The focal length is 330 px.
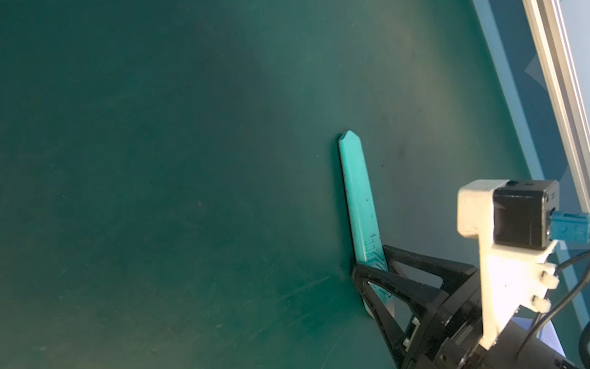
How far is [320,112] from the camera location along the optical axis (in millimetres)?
263

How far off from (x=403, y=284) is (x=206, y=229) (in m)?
0.14

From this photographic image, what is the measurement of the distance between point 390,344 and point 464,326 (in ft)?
0.16

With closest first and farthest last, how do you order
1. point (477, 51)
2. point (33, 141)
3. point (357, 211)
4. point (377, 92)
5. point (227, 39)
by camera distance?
point (33, 141) < point (227, 39) < point (357, 211) < point (377, 92) < point (477, 51)

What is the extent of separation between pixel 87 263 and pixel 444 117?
362 millimetres

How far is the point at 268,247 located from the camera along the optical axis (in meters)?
0.23

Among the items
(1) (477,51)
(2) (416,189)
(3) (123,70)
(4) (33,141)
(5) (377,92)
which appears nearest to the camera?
(4) (33,141)

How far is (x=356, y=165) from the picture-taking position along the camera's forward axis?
267mm

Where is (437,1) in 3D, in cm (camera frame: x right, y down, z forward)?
(17.1, -20.3, 38.4)

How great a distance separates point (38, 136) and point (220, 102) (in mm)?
94

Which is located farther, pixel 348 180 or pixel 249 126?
pixel 348 180

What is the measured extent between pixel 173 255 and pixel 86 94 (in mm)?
89

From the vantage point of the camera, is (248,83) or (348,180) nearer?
(248,83)

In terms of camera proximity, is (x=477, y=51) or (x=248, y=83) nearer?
(x=248, y=83)

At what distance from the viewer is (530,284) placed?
161mm

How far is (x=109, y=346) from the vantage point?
0.17 m

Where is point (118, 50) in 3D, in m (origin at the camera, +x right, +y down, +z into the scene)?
(-0.093, -0.067, 0.184)

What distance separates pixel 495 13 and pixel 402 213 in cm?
32.9

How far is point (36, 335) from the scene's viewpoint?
0.507 ft

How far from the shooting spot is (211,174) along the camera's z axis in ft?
0.68

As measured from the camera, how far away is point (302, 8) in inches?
10.27

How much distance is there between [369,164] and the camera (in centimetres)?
29.1

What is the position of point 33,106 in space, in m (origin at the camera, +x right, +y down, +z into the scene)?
(-0.120, -0.034, 0.162)
